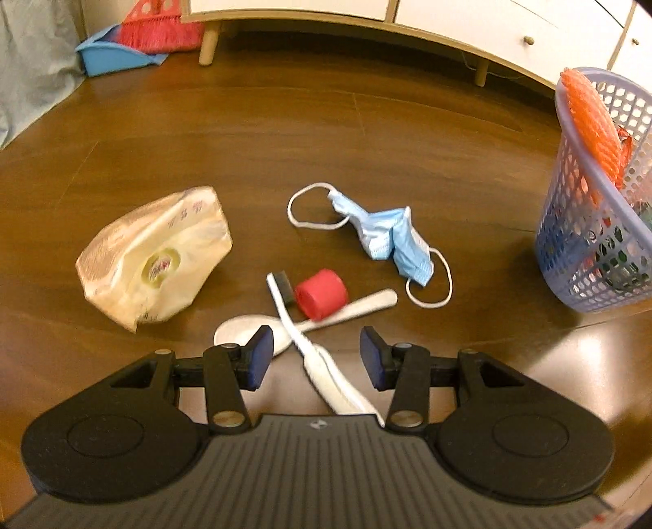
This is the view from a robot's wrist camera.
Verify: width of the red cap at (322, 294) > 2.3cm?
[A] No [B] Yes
B
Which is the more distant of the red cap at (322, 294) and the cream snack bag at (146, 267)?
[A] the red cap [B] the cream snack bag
A
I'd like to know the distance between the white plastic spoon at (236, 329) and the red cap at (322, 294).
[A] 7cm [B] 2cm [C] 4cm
A
